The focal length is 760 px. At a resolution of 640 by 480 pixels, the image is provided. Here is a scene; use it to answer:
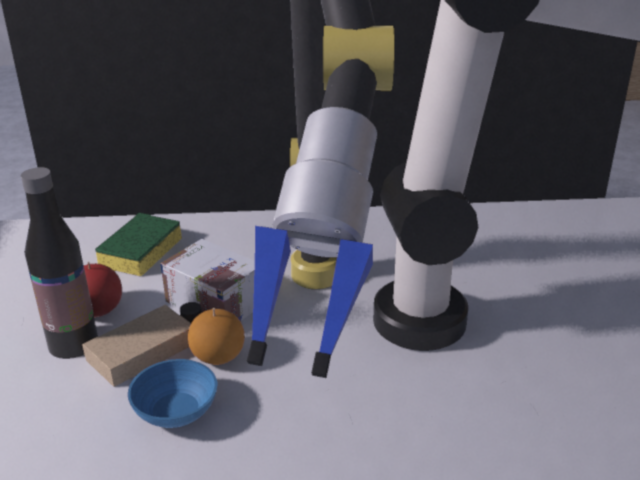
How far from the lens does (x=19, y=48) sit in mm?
1341

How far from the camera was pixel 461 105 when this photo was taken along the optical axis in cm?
77.8

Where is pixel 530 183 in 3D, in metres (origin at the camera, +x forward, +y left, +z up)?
(1.539, -0.427, 0.115)

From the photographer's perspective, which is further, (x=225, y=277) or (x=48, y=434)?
(x=225, y=277)

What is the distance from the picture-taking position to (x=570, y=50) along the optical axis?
140.1cm

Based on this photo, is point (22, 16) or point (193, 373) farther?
point (22, 16)

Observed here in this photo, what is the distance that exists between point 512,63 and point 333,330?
1018mm

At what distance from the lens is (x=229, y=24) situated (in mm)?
1340

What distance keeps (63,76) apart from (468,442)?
98.9 centimetres

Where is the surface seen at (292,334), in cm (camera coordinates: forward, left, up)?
(94.3, 3.4, -11.7)

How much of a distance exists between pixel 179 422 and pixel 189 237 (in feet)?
1.37

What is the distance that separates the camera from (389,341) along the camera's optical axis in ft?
3.03

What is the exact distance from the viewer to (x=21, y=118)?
3346 mm

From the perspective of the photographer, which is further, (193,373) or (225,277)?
(225,277)

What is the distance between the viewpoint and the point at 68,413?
82.8cm

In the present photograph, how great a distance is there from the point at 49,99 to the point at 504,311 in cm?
91.1

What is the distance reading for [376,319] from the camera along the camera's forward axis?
93.6cm
